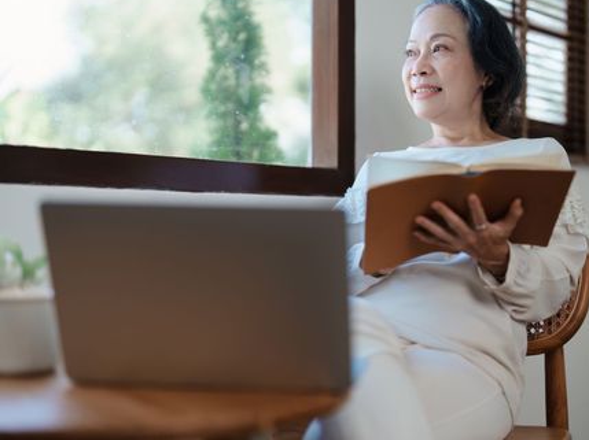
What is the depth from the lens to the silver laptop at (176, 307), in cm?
81.0
